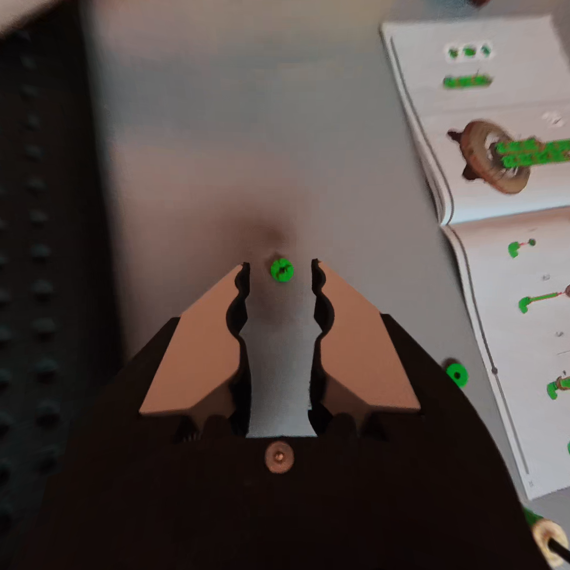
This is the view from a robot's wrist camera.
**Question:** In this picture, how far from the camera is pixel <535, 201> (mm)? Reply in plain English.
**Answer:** The range from the camera to pixel <535, 201> is 196 mm.

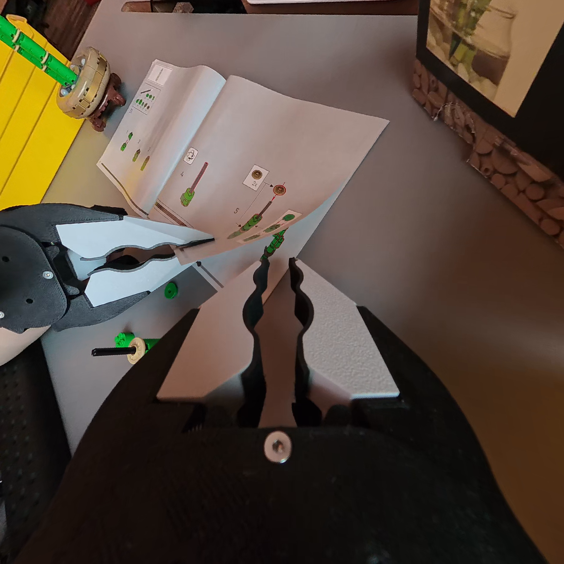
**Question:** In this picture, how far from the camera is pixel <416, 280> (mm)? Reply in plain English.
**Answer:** The range from the camera to pixel <416, 280> is 137 mm.

